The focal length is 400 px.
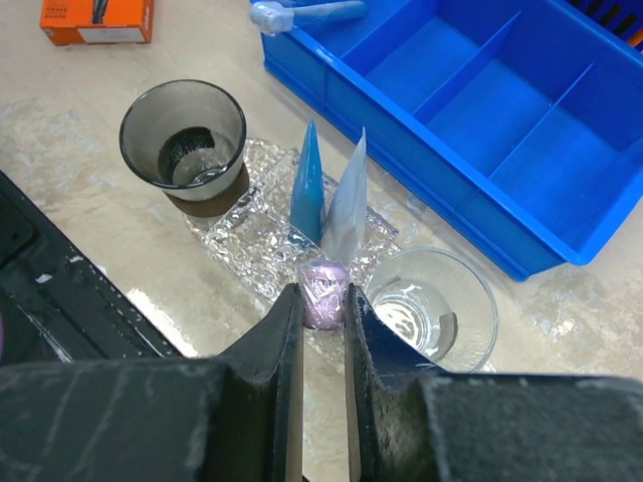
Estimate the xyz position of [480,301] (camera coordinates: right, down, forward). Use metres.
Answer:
(0.093, 0.034, 0.243)

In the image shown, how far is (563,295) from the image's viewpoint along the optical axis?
354 millimetres

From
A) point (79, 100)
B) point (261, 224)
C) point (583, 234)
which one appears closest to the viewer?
point (261, 224)

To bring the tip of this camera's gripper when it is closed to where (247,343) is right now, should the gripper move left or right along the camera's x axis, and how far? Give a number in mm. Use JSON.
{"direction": "left", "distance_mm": 17}

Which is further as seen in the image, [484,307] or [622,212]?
[622,212]

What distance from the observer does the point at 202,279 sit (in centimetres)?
34.5

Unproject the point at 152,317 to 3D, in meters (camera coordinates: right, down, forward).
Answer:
(-0.150, 0.060, 0.334)

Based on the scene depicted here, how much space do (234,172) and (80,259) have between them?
18.0 cm

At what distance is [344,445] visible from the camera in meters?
0.312

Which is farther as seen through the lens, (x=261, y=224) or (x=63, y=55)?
(x=63, y=55)

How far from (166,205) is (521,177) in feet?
1.115

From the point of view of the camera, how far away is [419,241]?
0.364 m

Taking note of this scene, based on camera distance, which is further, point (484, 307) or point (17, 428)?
point (484, 307)

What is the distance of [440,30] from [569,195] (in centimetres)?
22.3

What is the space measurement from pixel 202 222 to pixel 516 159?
306 millimetres

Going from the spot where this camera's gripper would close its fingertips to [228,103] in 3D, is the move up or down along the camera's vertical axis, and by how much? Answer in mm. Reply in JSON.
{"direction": "up", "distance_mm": 117}

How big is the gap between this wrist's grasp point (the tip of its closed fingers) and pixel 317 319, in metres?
0.024

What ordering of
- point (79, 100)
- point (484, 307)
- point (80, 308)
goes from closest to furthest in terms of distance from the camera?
point (484, 307) < point (80, 308) < point (79, 100)

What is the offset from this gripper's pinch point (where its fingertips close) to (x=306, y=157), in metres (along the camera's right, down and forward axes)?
(-0.011, -0.068, 0.070)

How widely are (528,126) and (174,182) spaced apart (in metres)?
0.345

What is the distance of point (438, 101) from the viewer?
0.369 m

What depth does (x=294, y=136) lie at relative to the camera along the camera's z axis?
0.390 meters

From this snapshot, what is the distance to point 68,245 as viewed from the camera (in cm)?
34.6

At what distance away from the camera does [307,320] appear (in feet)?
0.419

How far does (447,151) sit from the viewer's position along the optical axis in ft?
0.968

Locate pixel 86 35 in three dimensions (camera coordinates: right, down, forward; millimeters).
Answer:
(-247, -216, 398)

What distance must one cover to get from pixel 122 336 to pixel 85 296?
0.048 metres
